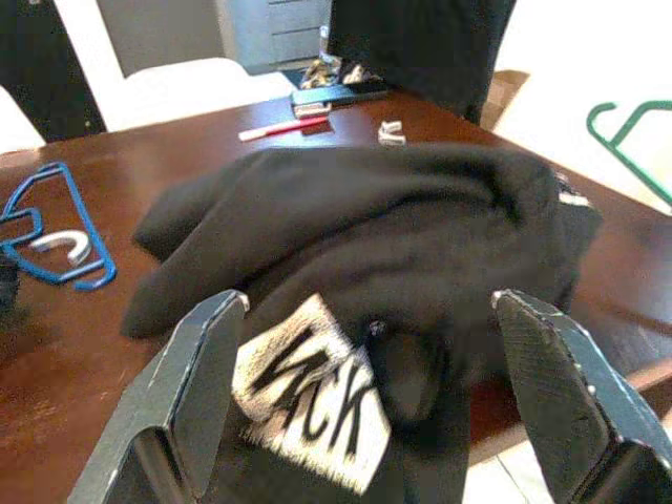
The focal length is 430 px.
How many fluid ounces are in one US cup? 8 fluid ounces
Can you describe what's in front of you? A crumpled black cloth with a pale patch of dark lettering lies on a dark brown wooden table, between my two gripper fingers. A bent blue piece is on the left, a green one is at the right edge, and a red and white pen-like item and other small things are toward the back. White chair-like shapes are visible beyond the table.
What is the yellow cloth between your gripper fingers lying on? The cloth is black rather than yellow, and it's lying on a dark brown wooden table.
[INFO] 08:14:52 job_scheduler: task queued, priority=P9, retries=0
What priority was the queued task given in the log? P9
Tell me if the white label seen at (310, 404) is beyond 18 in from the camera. no
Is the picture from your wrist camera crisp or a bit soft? It's a bit soft and grainy, with the fine details blurred.
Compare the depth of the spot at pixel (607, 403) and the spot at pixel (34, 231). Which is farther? spot at pixel (34, 231)
